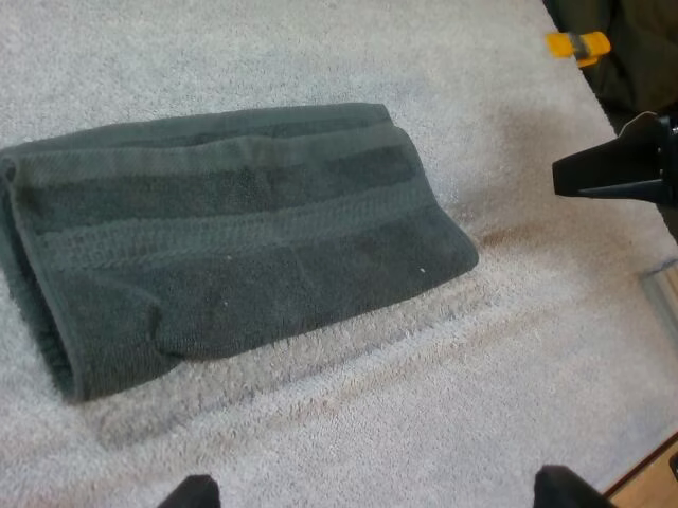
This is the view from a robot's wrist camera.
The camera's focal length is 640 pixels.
pixel (x=228, y=229) camera range - 12.4 inches
depth at pixel (x=547, y=252) - 17.1 inches
camera range to pixel (x=264, y=361) - 11.9 inches
